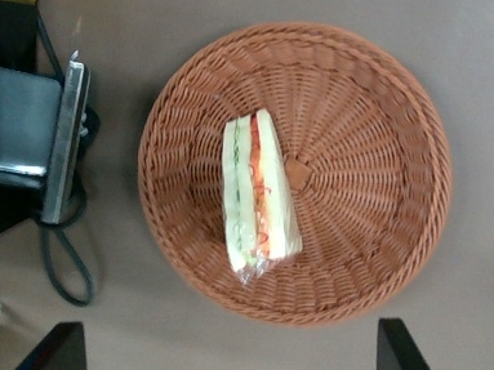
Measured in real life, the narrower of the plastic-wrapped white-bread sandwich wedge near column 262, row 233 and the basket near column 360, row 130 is the plastic-wrapped white-bread sandwich wedge.
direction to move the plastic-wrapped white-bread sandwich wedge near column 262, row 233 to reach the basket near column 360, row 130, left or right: right
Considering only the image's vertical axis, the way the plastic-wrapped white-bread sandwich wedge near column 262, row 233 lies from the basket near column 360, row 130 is down.
